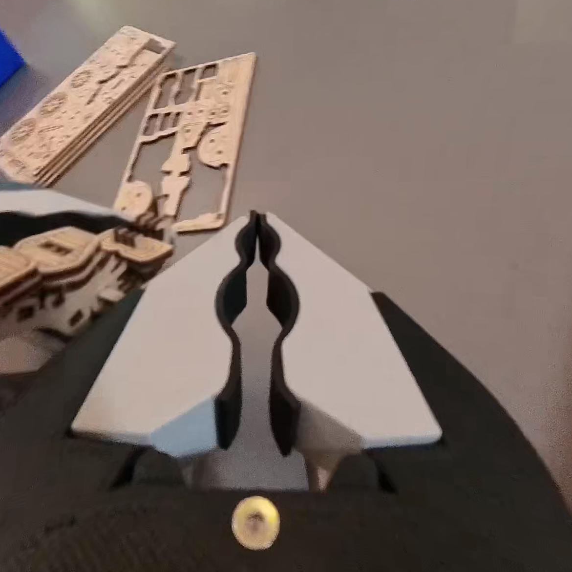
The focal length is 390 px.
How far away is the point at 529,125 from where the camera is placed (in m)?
0.209

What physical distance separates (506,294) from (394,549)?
155 millimetres

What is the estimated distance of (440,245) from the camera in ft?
0.644

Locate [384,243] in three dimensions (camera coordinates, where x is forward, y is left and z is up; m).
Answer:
(0.205, -0.050, 0.024)

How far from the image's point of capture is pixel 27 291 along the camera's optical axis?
0.082 meters

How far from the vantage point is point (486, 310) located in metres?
0.179

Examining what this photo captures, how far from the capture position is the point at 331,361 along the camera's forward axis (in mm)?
79

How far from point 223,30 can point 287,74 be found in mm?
103

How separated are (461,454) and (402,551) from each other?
0.068ft

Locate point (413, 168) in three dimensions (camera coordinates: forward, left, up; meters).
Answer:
(0.218, -0.070, 0.067)

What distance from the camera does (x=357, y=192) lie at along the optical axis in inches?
8.70

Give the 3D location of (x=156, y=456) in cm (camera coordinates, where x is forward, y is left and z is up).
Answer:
(6.2, 2.0, -2.6)

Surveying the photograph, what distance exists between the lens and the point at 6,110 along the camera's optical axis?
384 millimetres

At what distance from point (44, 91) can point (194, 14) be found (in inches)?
6.91

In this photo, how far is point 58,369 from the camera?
0.074 m

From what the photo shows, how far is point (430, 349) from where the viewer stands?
84 mm
